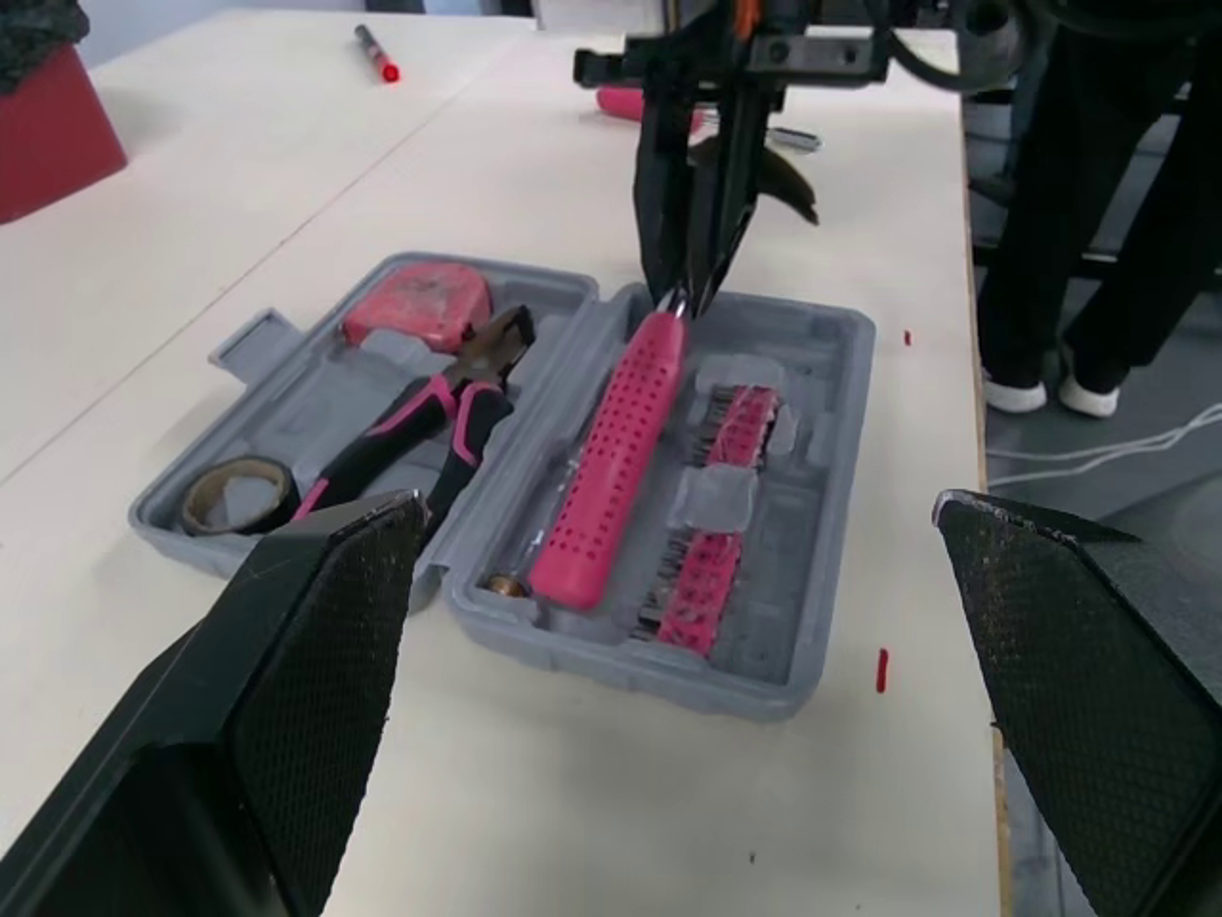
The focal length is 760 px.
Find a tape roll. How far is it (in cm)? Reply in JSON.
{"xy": [205, 495], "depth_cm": 28.0}
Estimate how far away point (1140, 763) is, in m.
0.063
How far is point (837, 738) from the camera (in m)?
0.215
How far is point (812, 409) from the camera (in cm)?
30.3
